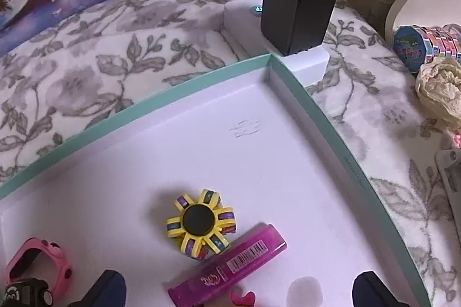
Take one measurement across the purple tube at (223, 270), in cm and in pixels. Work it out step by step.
True size: about 8.2 cm
Endpoints: (174, 305), (278, 231)
Apparent size = sqrt((278 - 174)^2 + (305 - 231)^2) = 128 px
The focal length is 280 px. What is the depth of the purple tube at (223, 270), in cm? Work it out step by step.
Distance = focal length * true size / apparent size = 280 * 8.2 / 128 = 17.9 cm
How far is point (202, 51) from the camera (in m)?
0.248
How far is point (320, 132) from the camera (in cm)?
19.5
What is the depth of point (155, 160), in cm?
20.7
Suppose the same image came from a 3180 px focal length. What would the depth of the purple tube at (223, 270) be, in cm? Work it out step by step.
Distance = focal length * true size / apparent size = 3180 * 8.2 / 128 = 203.7 cm
